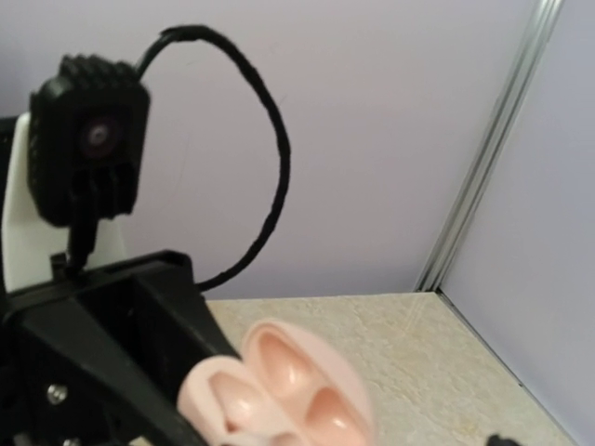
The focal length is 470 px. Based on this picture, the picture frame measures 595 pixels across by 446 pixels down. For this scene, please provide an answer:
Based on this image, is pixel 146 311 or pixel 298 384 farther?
pixel 146 311

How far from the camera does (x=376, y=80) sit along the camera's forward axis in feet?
2.205

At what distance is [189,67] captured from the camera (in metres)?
0.561

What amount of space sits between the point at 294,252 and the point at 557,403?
0.497 meters

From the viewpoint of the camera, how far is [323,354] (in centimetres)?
12.1

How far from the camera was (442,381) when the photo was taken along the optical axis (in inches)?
26.42

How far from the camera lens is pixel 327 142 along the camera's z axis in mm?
697

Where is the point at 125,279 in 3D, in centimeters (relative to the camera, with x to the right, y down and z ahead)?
(-6.0, 2.0, 16.5)

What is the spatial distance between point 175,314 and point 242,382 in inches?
1.58

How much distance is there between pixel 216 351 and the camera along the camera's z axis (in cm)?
14.1

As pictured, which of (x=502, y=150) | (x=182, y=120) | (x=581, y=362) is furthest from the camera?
(x=502, y=150)

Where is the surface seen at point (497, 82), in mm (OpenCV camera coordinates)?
(353, -243, 761)

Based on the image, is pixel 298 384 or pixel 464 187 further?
pixel 464 187

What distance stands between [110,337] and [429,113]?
2.296ft

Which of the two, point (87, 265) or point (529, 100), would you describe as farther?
point (529, 100)

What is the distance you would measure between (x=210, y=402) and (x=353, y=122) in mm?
624

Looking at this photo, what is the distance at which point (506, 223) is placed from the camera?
794 millimetres

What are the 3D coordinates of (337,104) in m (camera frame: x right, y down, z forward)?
(0.065, -0.171, 0.669)

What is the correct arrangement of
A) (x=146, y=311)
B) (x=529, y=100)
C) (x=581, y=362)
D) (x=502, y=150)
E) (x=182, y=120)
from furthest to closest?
(x=502, y=150) → (x=529, y=100) → (x=581, y=362) → (x=182, y=120) → (x=146, y=311)

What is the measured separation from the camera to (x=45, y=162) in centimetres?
13.2

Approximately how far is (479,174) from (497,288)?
21.0 cm

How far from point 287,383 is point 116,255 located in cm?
10.2

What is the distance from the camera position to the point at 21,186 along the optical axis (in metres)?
0.149
